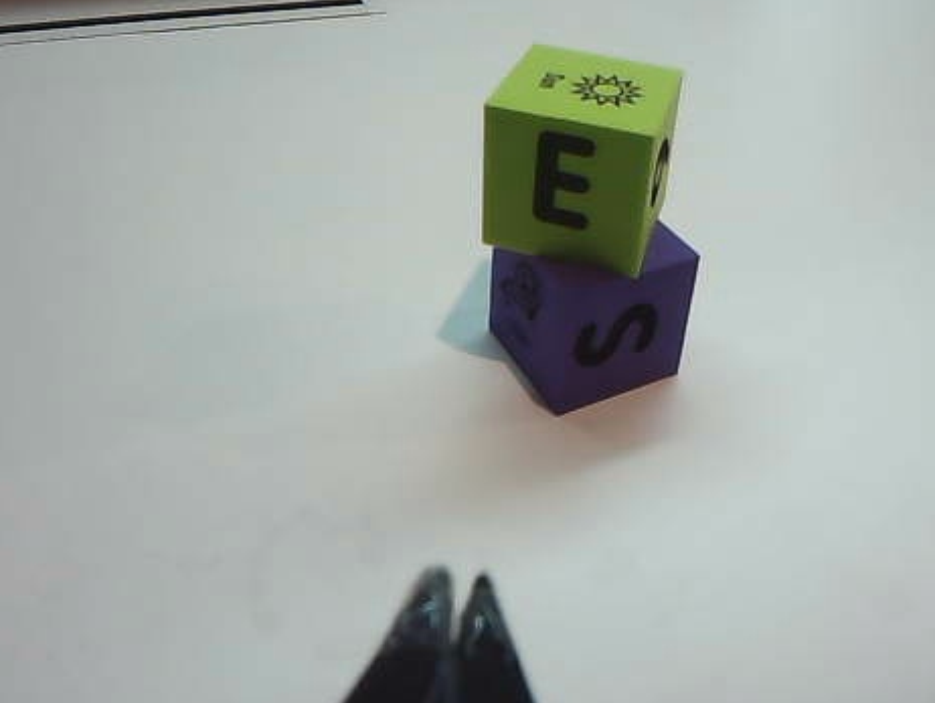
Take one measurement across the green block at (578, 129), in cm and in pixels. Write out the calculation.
Physical size ≈ 6.6 cm
Endpoints: (556, 256), (592, 56)
Size in the image = √((592 − 556)² + (256 − 56)²) = 203 px
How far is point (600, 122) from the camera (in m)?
0.261
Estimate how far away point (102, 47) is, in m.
0.518
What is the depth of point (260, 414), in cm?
29.7
